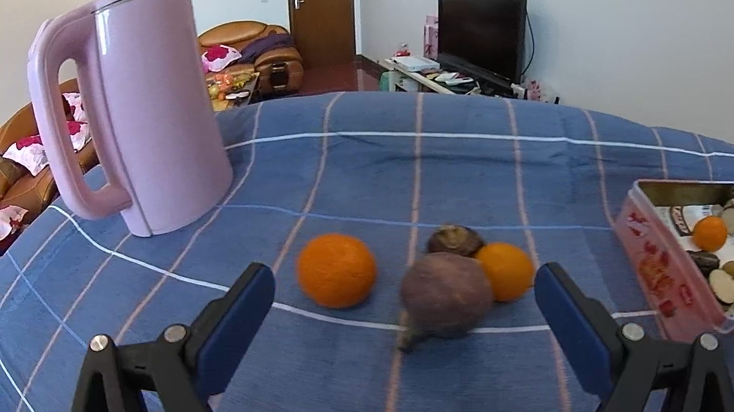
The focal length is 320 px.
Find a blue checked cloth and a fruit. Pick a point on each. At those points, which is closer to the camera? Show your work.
Blue checked cloth: at (322, 405), depth ≈ 12.2 cm
Fruit: at (336, 266), depth ≈ 16.5 cm
Compare the depths: 12.2 < 16.5
Closer: blue checked cloth
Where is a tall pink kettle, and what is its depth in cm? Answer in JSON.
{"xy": [150, 141], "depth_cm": 19.3}
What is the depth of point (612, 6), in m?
0.944
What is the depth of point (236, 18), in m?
3.192
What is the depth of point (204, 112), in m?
0.245
